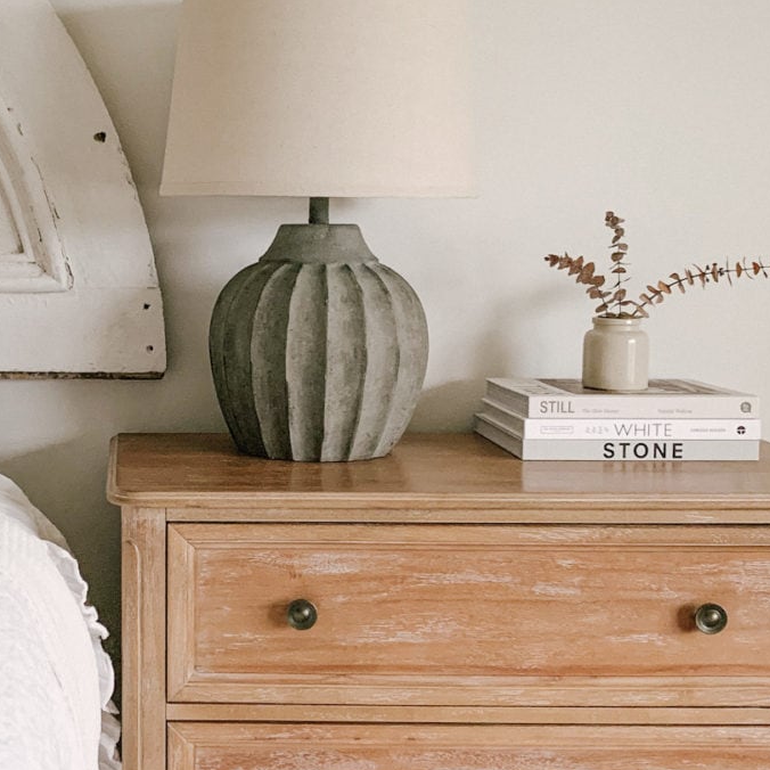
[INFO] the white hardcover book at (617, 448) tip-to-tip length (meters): 0.32
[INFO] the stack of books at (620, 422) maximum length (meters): 0.32
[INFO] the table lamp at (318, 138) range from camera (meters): 1.96
